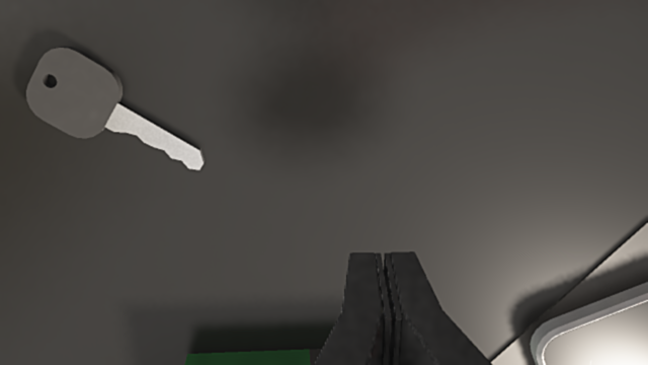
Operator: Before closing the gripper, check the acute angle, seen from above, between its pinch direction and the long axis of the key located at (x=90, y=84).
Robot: 35 degrees
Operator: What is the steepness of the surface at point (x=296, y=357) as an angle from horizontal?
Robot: 90 degrees
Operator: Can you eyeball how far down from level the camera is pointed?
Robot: 69 degrees
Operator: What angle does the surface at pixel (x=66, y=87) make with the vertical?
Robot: 90 degrees
